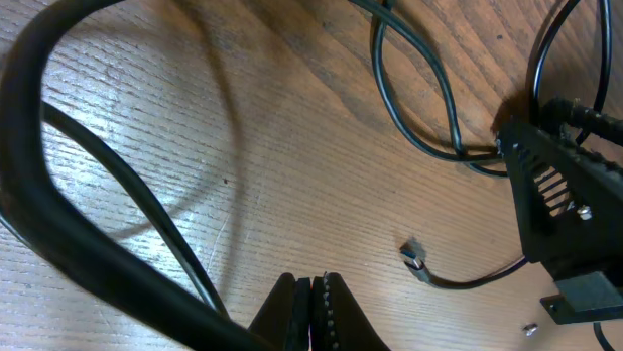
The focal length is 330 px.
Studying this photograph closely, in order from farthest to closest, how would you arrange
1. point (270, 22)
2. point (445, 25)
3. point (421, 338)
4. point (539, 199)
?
1. point (421, 338)
2. point (539, 199)
3. point (445, 25)
4. point (270, 22)

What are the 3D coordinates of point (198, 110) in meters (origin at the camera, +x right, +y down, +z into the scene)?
(-0.047, -0.027, 0.134)

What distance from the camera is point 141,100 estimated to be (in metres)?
0.125

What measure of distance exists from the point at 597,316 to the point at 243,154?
0.577 ft

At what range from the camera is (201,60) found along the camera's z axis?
0.125 meters

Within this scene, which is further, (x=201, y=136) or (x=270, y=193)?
(x=270, y=193)

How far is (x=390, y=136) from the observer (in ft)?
0.575

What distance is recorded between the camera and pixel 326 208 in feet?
0.606

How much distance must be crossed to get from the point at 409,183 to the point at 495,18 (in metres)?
0.096

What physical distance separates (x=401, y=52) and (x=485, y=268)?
21.8 centimetres

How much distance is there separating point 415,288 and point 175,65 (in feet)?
0.762

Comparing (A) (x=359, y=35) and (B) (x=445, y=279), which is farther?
(B) (x=445, y=279)

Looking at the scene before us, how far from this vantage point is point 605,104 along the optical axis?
0.226 m

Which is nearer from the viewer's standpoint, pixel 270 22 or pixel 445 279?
pixel 270 22

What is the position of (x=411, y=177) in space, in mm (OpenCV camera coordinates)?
(60, 1, 196)

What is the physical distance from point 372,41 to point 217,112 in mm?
75

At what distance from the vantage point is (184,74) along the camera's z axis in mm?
126

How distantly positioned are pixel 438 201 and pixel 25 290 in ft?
0.744

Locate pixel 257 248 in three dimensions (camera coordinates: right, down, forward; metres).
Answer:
(-0.030, 0.041, 0.182)

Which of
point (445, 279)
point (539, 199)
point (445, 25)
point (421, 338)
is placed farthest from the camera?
point (421, 338)

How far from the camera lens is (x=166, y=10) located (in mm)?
114

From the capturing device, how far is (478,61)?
17.0 centimetres

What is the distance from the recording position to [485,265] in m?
0.280
